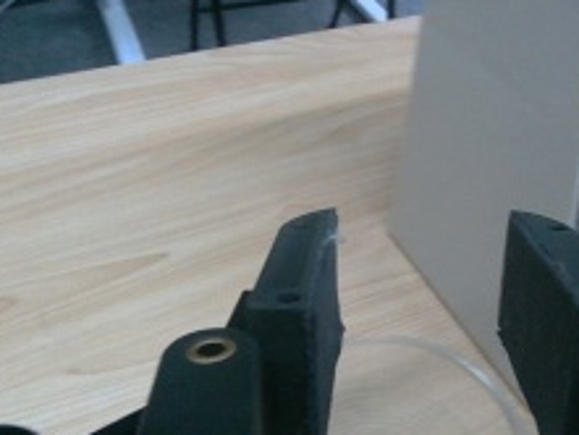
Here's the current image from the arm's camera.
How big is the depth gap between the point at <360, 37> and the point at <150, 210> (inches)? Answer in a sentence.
The gap is 5.8 in.
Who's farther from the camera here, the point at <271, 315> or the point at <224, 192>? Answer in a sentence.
That would be the point at <224, 192>.
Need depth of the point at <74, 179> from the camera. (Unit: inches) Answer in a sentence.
That's 13.8 in.
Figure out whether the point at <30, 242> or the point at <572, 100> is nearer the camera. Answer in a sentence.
The closer one is the point at <572, 100>.
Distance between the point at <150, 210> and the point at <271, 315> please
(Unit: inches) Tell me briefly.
Best guess: 10.5 in.
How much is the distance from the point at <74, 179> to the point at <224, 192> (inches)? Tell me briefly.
Roughly 3.4 in in a straight line.
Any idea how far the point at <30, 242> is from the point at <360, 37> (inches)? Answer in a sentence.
They're about 11.8 in apart.
